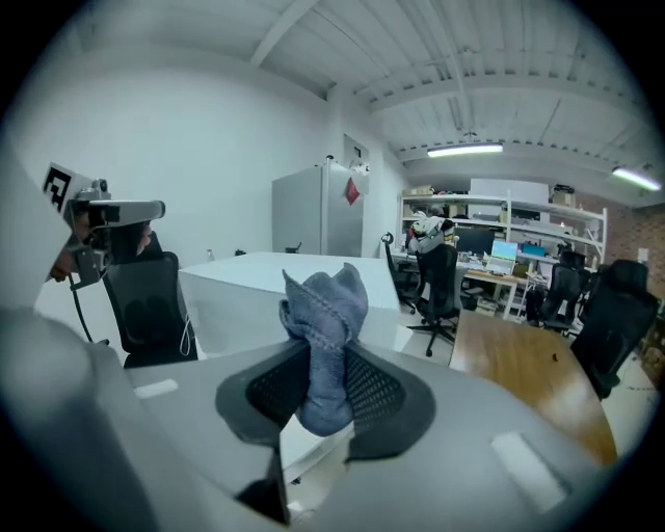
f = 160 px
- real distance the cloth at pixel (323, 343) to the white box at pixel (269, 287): 144mm
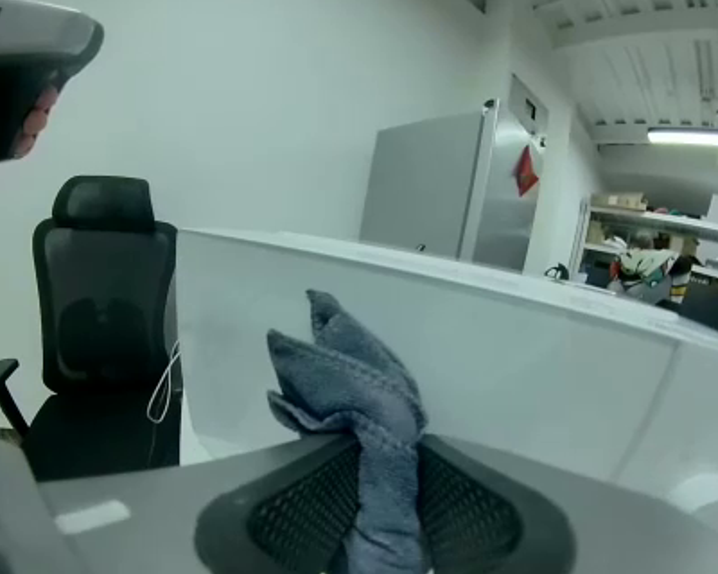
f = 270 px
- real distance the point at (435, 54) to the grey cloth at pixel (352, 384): 1763mm
